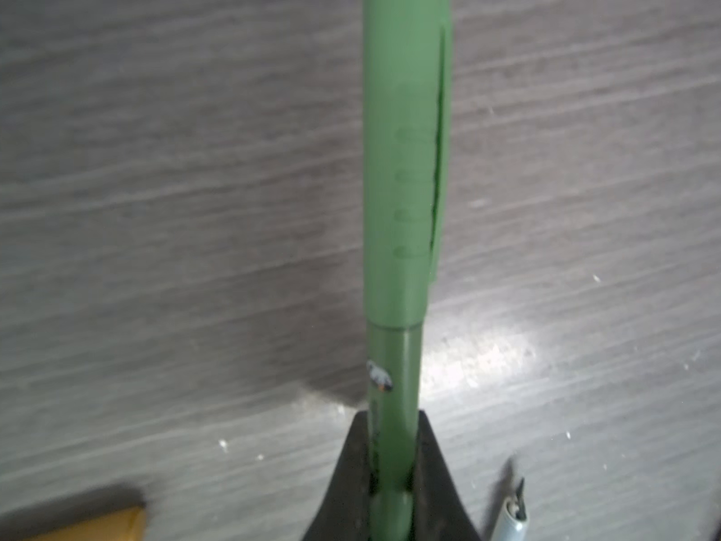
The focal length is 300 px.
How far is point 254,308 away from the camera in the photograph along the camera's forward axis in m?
0.093

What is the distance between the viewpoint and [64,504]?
0.106 metres

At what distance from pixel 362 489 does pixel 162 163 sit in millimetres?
88

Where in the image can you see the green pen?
(396, 211)

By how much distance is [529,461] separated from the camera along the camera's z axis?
12.1 cm

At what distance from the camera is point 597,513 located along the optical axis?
0.438 feet

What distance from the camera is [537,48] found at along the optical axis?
0.078 m

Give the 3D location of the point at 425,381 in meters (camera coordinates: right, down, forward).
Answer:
(0.023, 0.036, 0.105)

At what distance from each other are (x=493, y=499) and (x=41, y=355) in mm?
161

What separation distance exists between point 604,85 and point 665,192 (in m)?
0.043

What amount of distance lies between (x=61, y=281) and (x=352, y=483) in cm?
8.9

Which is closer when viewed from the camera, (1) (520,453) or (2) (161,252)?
(2) (161,252)

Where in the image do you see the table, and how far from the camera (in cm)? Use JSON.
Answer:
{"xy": [131, 235], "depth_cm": 8.5}

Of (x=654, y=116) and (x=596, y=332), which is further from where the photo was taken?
(x=596, y=332)

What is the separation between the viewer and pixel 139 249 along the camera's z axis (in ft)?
0.282

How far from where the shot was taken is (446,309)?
0.098 metres

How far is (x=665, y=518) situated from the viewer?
0.458 ft

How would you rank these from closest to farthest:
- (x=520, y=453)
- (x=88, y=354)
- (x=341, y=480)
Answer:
(x=341, y=480) < (x=88, y=354) < (x=520, y=453)

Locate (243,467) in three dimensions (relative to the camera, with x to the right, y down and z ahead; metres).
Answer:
(-0.039, 0.062, 0.109)
